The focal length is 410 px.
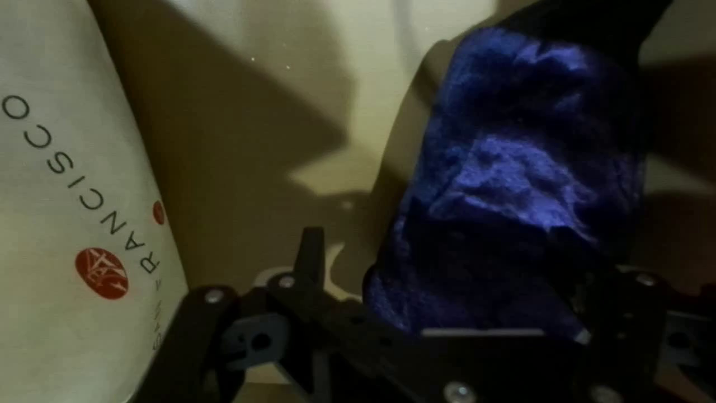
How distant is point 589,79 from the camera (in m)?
0.181

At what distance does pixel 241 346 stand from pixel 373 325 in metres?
0.043

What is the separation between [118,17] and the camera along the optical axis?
0.223 meters

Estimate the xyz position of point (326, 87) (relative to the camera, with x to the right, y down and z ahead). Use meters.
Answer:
(-0.020, -0.067, 0.239)

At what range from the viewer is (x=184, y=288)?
28.7 centimetres

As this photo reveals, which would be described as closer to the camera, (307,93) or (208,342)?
(208,342)

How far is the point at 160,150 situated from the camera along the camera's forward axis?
0.256 meters

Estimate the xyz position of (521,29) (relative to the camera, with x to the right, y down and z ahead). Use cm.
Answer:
(7.3, -7.8, 18.6)

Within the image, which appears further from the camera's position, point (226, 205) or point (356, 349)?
point (226, 205)

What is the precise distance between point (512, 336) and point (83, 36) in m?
0.230

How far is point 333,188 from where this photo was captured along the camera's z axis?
26.9cm

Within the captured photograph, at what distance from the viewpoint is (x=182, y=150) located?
0.256 meters

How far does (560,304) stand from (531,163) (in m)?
0.065

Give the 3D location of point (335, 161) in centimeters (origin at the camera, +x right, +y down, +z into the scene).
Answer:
(-1.6, -2.6, 26.0)

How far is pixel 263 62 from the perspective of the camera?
0.762 feet

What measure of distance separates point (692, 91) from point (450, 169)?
0.115 meters

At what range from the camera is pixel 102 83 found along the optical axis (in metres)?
0.209

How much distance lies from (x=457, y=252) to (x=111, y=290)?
167 mm

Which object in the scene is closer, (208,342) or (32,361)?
(208,342)

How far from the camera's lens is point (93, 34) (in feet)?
0.679

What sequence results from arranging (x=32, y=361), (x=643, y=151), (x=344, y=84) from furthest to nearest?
(x=344, y=84), (x=643, y=151), (x=32, y=361)

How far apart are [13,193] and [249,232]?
133 mm

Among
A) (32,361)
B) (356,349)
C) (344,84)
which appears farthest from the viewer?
(344,84)
